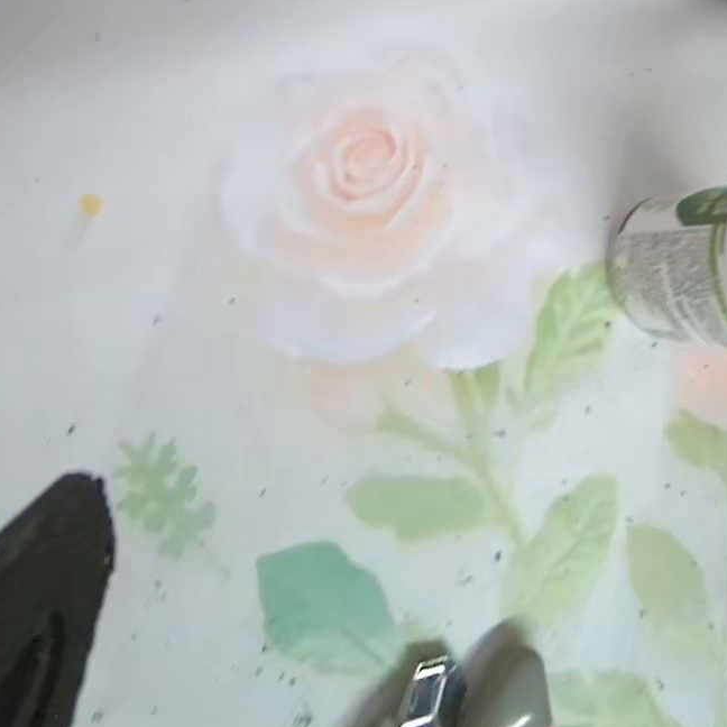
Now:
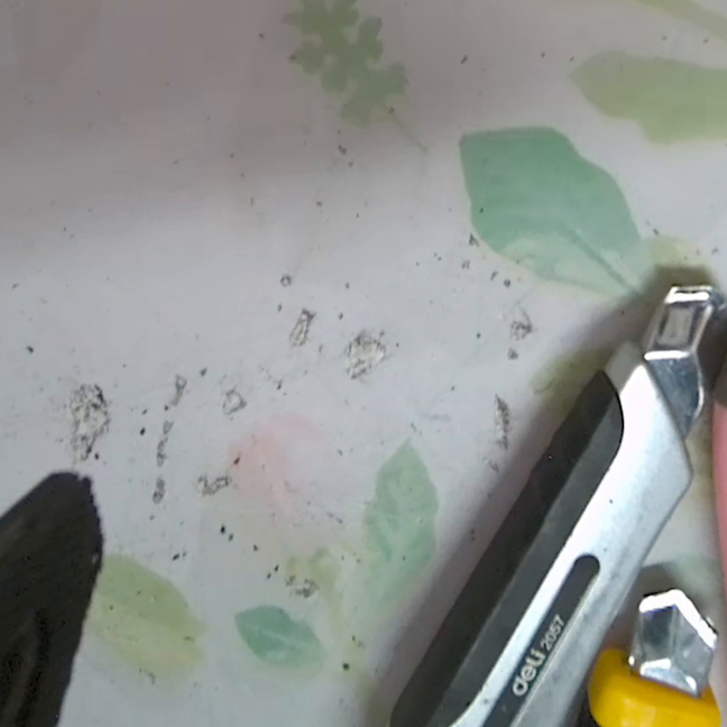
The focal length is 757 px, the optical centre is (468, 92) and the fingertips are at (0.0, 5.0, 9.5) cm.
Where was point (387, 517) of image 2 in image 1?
out of view
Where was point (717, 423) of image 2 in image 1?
out of view
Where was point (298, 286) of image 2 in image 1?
[109, 721]
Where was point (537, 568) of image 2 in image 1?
out of view
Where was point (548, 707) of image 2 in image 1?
out of view
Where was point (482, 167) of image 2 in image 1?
[274, 582]
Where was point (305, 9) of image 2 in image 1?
[133, 464]
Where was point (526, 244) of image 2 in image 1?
[308, 643]
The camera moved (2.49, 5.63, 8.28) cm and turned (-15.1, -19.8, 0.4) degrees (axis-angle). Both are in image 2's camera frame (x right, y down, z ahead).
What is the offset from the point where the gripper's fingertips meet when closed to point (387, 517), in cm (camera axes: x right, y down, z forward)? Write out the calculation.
Match in image 1: out of view, so can't triangulate
Depth ≈ 18.2 cm
Right of the camera ≈ -1.9 cm
Down from the camera ≈ 9.6 cm
Offset = (right, down, depth) - fingertips = (-1.9, 9.6, 18.2) - (0.0, 5.0, 9.5) = (-1.9, 4.6, 8.7) cm
Is that point where the fingertips would close? no
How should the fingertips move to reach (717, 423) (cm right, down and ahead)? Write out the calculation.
Match in image 1: out of view, so can't triangulate
Depth ≈ 17.2 cm
Right of the camera ≈ 5.7 cm
Down from the camera ≈ 7.1 cm
Offset = (right, down, depth) - fingertips = (5.7, 7.1, 17.2) - (0.0, 5.0, 9.5) = (5.7, 2.1, 7.7) cm
Is that point where the fingertips would close? no
